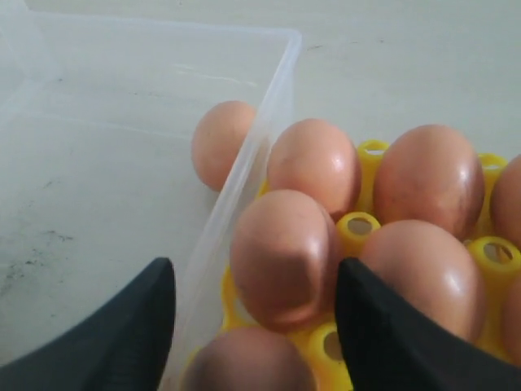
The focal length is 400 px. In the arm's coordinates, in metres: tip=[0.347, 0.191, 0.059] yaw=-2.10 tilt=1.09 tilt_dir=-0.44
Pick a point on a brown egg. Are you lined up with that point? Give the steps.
Brown egg: pixel (429, 179)
Spot straight below the gripper: (264, 306)
Error right in the image ≈ 0.061 m
Error up in the image ≈ 0.042 m
Image right, in the arm's axes = (cos(yaw), sin(yaw)) = (cos(-2.10), sin(-2.10)) = (-0.505, -0.863)
Image up, in the arm's axes = (-sin(yaw), cos(yaw)) = (0.863, -0.505)
Move = error right · image right + error up · image up = 0.061 · (-0.505, -0.863) + 0.042 · (0.863, -0.505) = (0.005, -0.074) m
Target = tip + move = (0.347, 0.191) + (0.005, -0.074) = (0.352, 0.117) m
Distance to move = √(0.005² + (-0.074)²) = 0.074 m
Lined up (within 0.02 m)? 0.074 ≥ 0.02, so no
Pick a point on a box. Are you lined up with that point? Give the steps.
Box: pixel (106, 97)
Spot straight below the gripper: (264, 306)
Error right in the image ≈ -0.133 m
Error up in the image ≈ 0.204 m
Image right, in the arm's axes = (cos(yaw), sin(yaw)) = (cos(-2.10), sin(-2.10)) = (-0.505, -0.863)
Image up, in the arm's axes = (-sin(yaw), cos(yaw)) = (0.863, -0.505)
Move = error right · image right + error up · image up = -0.133 · (-0.505, -0.863) + 0.204 · (0.863, -0.505) = (0.243, 0.012) m
Target = tip + move = (0.347, 0.191) + (0.243, 0.012) = (0.590, 0.203) m
Distance to move = √(0.243² + 0.012²) = 0.243 m
Lined up (within 0.02 m)? 0.243 ≥ 0.02, so no
